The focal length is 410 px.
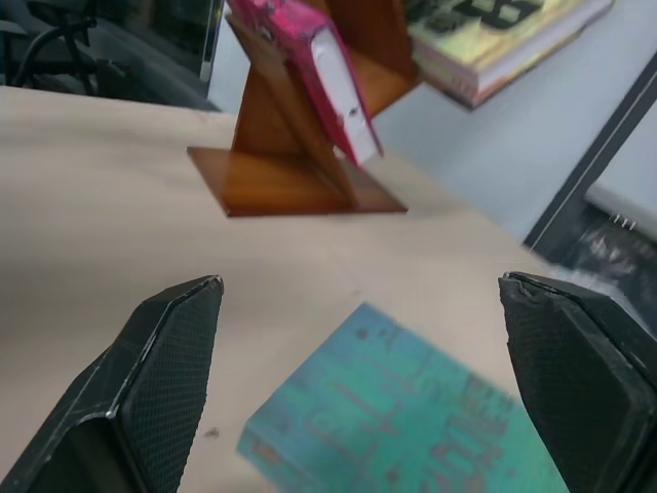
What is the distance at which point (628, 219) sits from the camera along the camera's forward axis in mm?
822

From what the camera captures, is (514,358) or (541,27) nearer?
(514,358)

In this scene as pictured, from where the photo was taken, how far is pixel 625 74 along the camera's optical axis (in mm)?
709

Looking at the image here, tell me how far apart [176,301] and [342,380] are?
19.7 cm

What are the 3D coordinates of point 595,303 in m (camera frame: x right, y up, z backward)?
(0.050, -0.011, -0.073)

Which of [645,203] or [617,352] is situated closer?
[617,352]

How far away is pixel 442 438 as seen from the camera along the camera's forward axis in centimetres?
24.0

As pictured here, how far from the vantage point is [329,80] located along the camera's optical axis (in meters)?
0.365

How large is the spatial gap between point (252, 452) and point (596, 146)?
83.0 cm

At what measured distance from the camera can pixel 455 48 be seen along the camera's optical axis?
39.9cm

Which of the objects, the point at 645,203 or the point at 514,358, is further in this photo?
the point at 645,203

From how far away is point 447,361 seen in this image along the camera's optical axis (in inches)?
11.81

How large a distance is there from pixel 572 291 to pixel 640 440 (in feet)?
0.095

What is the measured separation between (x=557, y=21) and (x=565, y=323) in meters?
0.434

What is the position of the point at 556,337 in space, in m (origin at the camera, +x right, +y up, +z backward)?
(0.044, -0.017, -0.075)

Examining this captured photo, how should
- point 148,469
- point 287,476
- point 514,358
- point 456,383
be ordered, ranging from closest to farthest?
point 148,469
point 514,358
point 287,476
point 456,383

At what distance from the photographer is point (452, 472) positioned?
22.1cm

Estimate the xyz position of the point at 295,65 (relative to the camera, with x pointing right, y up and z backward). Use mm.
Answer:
(-26, 176, -392)

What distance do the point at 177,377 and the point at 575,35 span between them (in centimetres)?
51.1

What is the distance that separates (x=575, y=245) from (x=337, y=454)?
33.59 inches

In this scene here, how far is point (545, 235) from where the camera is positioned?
817mm

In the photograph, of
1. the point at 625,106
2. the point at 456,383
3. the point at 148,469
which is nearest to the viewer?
the point at 148,469

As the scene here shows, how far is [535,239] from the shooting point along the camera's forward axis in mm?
824
